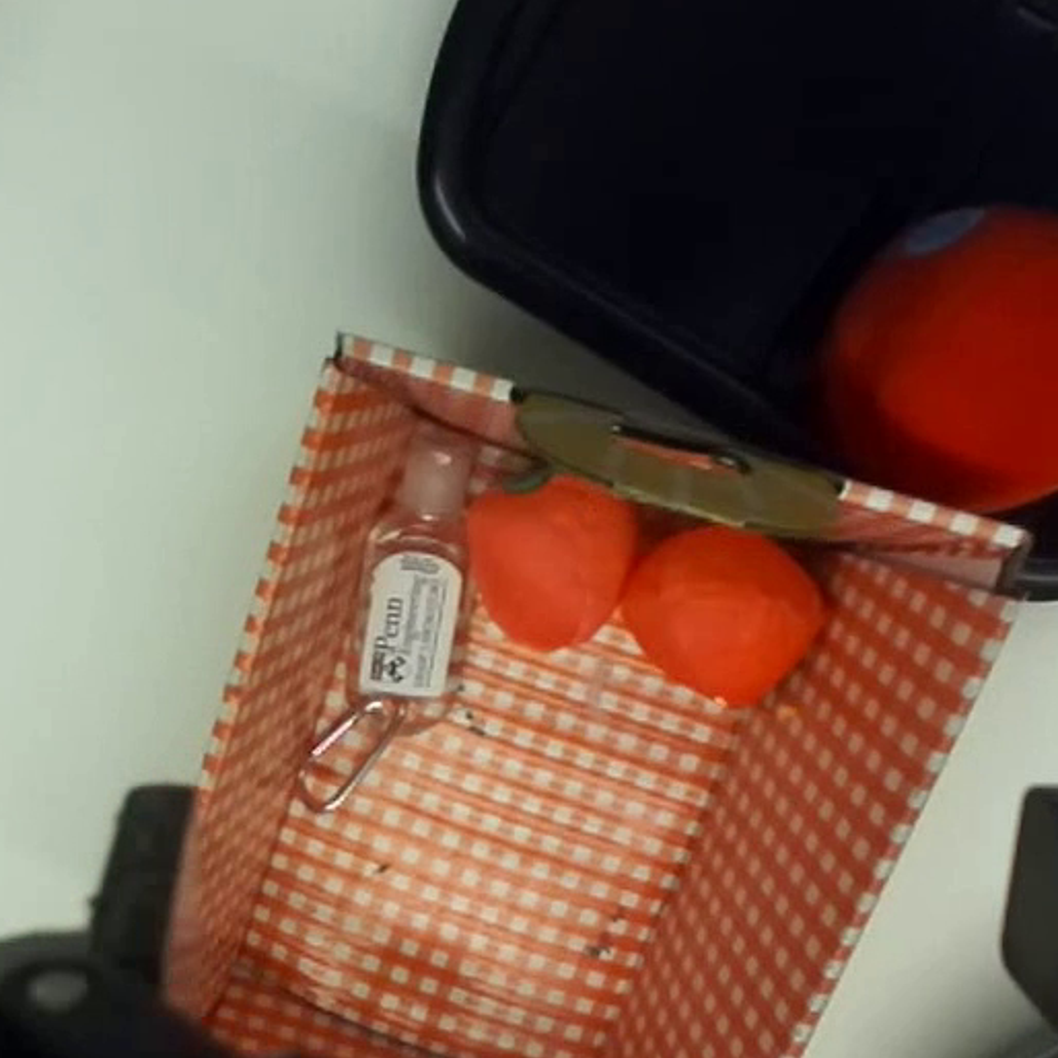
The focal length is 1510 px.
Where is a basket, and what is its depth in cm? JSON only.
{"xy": [542, 939], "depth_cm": 51.5}
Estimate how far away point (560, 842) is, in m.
0.51
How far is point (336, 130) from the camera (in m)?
0.46
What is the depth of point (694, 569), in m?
0.42
